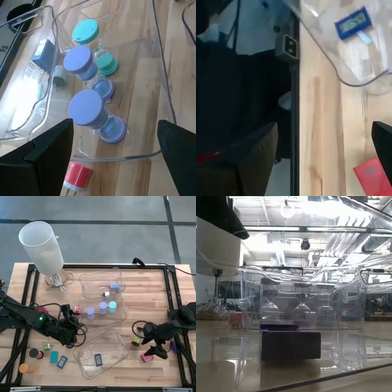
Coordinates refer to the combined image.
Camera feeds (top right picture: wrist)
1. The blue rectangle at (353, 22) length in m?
0.062
